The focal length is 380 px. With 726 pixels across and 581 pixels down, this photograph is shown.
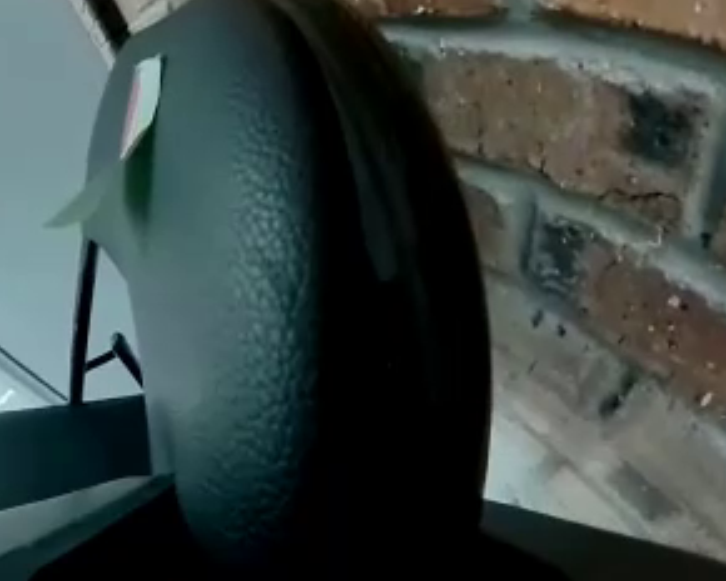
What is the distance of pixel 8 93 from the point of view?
1.234 ft

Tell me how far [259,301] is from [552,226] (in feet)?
0.446

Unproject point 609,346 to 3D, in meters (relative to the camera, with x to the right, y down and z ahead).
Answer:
(0.111, 0.024, 0.162)

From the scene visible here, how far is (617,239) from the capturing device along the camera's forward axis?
0.131 m

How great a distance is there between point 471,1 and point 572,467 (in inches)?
10.65

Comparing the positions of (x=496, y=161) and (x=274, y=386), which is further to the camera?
(x=496, y=161)

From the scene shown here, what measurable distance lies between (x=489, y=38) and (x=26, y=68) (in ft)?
2.127

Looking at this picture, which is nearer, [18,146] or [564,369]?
[564,369]

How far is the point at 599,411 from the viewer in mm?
191

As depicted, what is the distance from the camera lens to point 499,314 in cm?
22.2

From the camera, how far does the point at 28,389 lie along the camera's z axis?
60.1cm

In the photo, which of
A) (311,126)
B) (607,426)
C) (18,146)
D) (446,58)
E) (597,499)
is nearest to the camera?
(311,126)

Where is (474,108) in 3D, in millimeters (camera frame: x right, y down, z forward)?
(47, -72, 147)

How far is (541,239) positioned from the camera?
0.531 ft

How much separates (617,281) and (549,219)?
3.6 centimetres

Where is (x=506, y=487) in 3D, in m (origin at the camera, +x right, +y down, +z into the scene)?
(0.154, 0.197, 0.366)

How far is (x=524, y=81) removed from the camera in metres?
0.121

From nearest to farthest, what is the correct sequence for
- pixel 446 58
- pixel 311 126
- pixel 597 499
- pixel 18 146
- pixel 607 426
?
pixel 311 126, pixel 446 58, pixel 607 426, pixel 597 499, pixel 18 146

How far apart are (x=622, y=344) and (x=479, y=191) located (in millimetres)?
91

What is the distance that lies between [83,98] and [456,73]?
0.617m

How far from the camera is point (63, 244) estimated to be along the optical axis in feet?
1.785

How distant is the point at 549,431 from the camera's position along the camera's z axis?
0.245 meters

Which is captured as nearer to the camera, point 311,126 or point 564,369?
point 311,126
